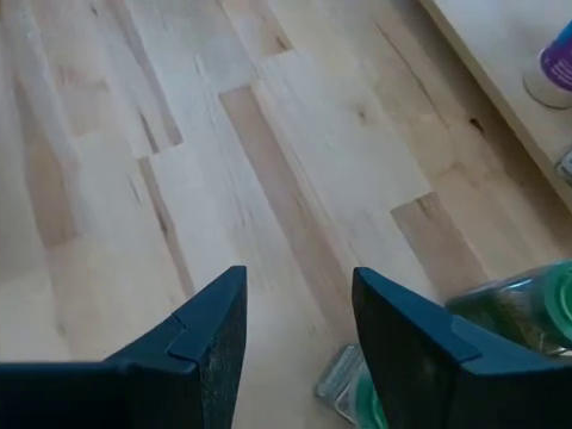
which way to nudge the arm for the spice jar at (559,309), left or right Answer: Hmm, right.
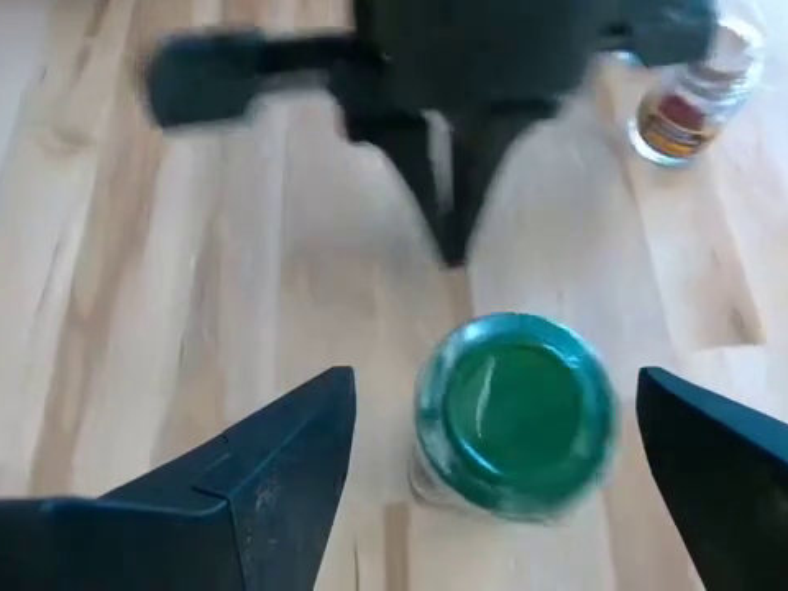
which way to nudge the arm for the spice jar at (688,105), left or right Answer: Hmm, right.
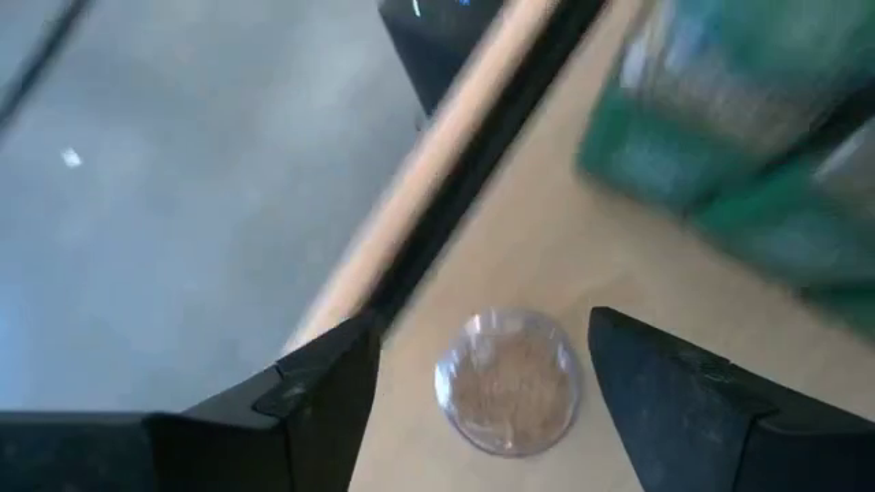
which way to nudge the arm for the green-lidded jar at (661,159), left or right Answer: Hmm, right.
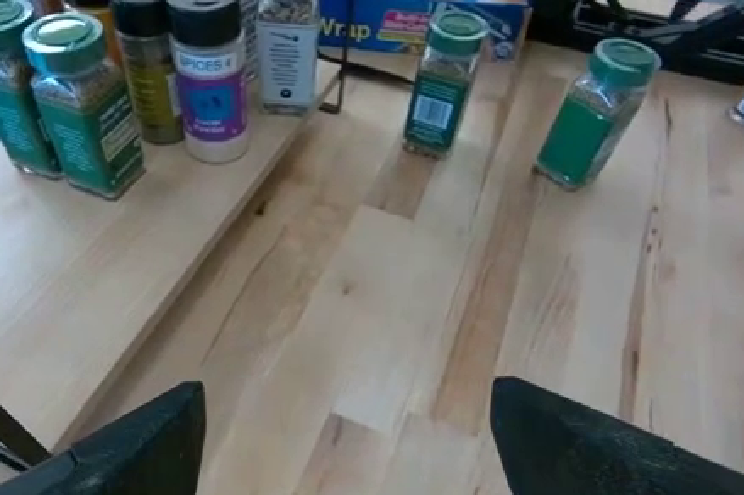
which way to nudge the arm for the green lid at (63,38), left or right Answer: Hmm, left.
